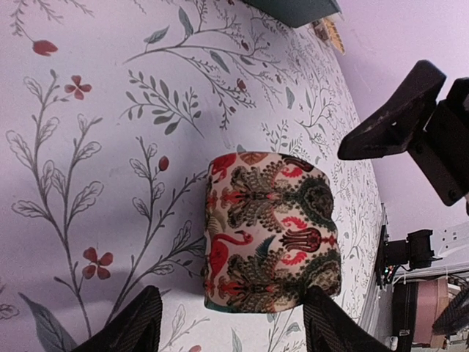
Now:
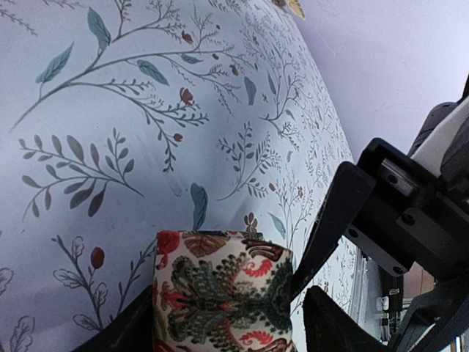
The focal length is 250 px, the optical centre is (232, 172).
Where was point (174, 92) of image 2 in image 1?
[233, 79]
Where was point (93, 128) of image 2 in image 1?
[177, 82]
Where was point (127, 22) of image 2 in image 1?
[204, 23]
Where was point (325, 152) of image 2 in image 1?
[351, 172]
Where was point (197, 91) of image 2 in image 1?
[249, 84]
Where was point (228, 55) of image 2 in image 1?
[274, 66]
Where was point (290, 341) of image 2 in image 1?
moved
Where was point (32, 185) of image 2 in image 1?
[132, 99]
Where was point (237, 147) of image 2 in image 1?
[274, 134]
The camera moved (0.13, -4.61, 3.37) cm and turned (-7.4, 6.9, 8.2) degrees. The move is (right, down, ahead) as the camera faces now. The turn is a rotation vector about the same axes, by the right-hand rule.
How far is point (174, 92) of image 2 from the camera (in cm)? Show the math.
Same point in image 1: (233, 79)
Lens distortion: too large to triangulate
Depth by eye: about 13.8 cm
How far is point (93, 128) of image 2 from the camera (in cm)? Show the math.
Same point in image 1: (177, 82)
Lens distortion: too large to triangulate
Depth by eye: about 9.3 cm
